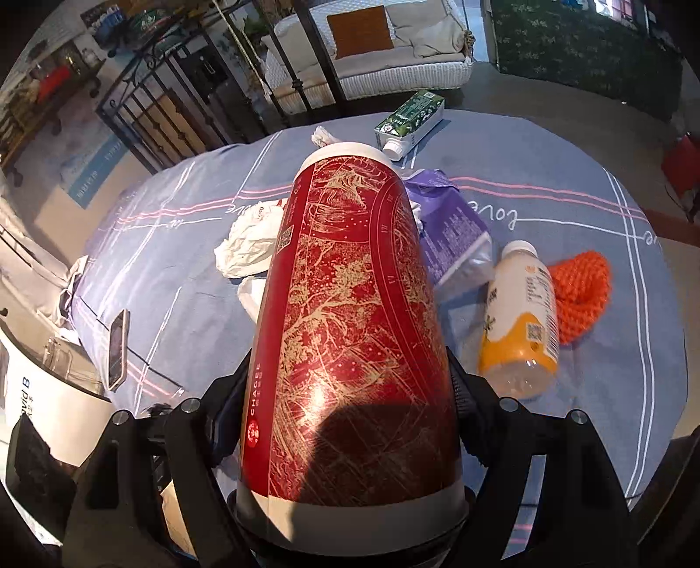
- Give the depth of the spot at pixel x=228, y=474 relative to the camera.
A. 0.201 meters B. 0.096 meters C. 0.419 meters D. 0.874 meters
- A. 0.201 meters
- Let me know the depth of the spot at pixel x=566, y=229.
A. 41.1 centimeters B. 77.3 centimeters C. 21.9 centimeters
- C. 21.9 centimeters
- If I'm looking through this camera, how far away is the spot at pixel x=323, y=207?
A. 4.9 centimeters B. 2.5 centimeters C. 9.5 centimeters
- C. 9.5 centimeters
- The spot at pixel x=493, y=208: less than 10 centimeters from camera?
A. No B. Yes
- A. No
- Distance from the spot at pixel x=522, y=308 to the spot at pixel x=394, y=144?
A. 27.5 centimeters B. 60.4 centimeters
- A. 27.5 centimeters
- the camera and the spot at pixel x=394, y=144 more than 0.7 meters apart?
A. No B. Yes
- A. No
